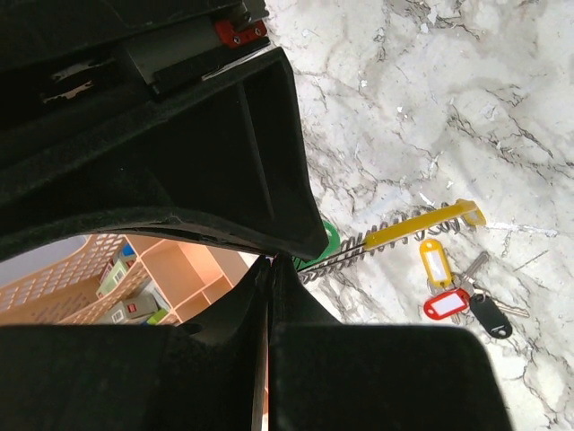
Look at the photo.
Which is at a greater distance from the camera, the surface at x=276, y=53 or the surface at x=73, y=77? the surface at x=276, y=53
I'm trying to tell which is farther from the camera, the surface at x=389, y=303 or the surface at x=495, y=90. the surface at x=389, y=303
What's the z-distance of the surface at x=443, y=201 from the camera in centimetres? approx. 32.9 cm
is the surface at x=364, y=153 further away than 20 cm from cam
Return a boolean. true
